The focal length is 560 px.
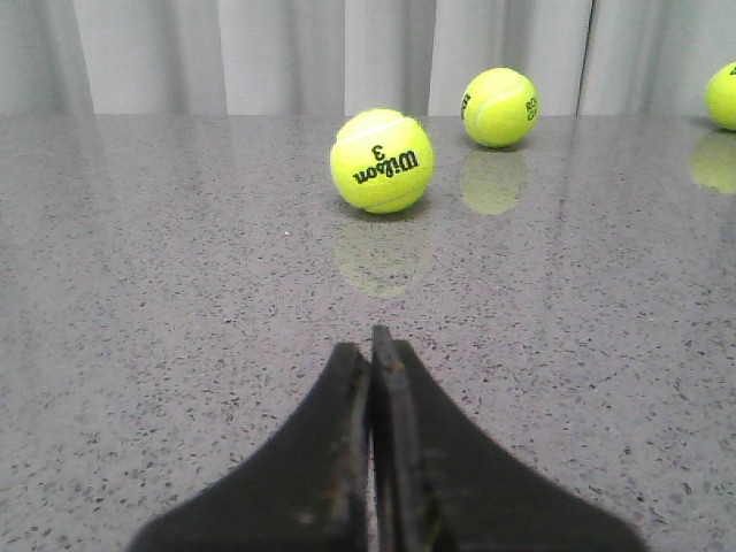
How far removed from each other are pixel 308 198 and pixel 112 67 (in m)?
0.364

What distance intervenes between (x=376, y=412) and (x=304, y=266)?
0.222m

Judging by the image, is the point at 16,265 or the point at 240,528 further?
the point at 16,265

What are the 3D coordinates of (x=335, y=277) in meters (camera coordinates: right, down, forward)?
(-0.019, 0.015, 0.316)

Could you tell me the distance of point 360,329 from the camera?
26.9 centimetres

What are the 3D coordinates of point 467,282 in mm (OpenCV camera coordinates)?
(53, 17, 306)

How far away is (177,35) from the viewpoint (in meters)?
0.627

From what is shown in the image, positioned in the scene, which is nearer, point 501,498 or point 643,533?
point 501,498

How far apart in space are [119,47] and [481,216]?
0.472m

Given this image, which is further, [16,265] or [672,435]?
[16,265]

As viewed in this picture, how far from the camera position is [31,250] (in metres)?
0.359

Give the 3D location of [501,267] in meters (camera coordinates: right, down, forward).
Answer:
(0.075, 0.010, 0.320)

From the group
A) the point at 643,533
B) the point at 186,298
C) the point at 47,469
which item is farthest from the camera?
the point at 186,298

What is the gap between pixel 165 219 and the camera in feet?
1.307

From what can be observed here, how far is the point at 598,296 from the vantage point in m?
0.289

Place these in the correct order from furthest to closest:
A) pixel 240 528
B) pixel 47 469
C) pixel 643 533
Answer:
pixel 47 469, pixel 643 533, pixel 240 528

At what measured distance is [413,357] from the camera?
109mm

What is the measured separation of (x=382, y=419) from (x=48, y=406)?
18.3 cm

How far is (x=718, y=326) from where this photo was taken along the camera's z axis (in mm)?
261

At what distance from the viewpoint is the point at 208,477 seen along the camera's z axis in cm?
19.1

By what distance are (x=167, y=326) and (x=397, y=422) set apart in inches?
8.44

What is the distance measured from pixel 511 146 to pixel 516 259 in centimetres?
23.4

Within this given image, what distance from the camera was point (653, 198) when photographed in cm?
40.4
